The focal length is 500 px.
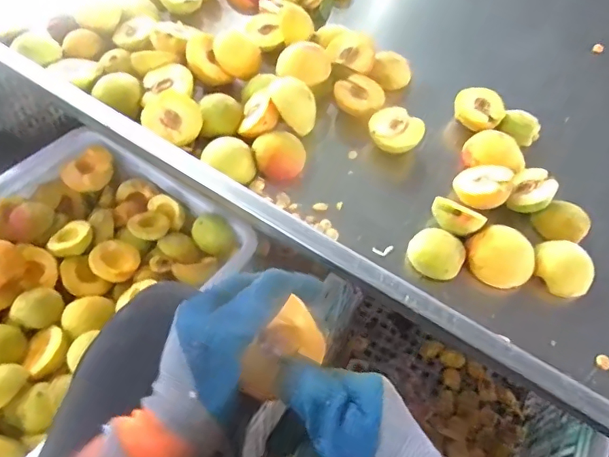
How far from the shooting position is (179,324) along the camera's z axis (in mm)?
317

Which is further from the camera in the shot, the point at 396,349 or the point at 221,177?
the point at 396,349

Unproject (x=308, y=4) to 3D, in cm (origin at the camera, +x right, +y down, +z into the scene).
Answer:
(0.6, -32.1, 71.3)

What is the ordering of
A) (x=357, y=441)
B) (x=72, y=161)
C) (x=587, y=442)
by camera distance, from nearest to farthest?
(x=357, y=441), (x=587, y=442), (x=72, y=161)

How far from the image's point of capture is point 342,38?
2.104 feet

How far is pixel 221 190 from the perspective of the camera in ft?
1.68

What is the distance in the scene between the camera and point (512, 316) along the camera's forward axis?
477 millimetres

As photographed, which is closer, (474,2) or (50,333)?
(50,333)

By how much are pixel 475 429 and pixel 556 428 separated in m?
0.17

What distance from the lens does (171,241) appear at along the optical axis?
66.6 centimetres

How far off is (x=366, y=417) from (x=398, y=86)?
46.2 centimetres

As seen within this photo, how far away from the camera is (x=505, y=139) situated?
550 mm

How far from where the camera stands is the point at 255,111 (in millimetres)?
557

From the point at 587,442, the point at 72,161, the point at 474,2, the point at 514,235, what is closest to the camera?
the point at 514,235

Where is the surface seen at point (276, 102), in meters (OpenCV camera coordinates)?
(-0.030, -0.136, 0.541)

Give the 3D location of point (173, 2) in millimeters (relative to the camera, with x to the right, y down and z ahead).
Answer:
(-180, -311, 686)

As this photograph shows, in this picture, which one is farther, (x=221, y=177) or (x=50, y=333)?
(x=50, y=333)

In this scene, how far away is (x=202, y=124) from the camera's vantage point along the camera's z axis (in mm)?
547

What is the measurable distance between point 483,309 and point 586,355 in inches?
3.71

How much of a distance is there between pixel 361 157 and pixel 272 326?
0.30 metres

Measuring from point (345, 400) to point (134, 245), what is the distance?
47.2 cm

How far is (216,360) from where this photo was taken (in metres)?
0.29

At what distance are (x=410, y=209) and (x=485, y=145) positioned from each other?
11.3 centimetres
